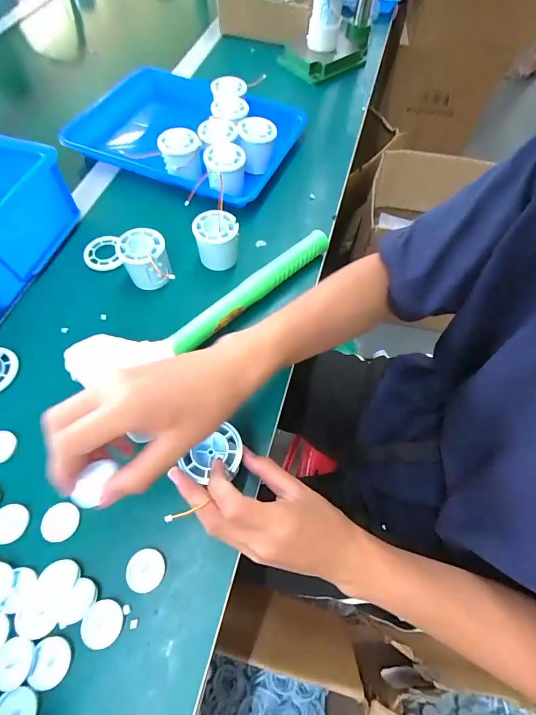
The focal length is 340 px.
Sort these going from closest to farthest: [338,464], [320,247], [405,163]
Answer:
[320,247] → [338,464] → [405,163]

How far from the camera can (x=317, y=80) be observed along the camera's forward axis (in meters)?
0.649

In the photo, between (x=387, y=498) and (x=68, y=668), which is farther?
(x=387, y=498)

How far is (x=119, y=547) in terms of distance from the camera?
301 millimetres

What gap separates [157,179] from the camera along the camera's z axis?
513 mm

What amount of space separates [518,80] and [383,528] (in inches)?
102.26

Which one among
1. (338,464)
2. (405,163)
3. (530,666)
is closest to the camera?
(530,666)

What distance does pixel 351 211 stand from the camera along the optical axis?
1.226m

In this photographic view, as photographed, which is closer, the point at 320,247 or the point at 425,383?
the point at 320,247

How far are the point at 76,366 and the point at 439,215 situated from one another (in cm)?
37.3

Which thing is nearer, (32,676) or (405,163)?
(32,676)

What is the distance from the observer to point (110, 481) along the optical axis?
220 millimetres

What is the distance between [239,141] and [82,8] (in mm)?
1077

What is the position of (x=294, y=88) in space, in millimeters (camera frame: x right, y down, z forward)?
(50, -498, 622)

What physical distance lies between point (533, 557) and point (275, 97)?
0.723m

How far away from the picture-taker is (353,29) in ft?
2.141

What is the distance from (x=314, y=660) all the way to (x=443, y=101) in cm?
213.9

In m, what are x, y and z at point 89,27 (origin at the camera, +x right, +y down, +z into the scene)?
(-0.600, -1.107, 1.125)

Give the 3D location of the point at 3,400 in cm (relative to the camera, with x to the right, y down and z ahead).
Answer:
(-27.9, 4.5, 35.5)

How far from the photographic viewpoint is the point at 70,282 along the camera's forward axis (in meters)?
0.425

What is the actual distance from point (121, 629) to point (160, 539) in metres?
0.067

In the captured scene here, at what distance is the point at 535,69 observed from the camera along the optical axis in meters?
1.907

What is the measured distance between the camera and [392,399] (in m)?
0.511
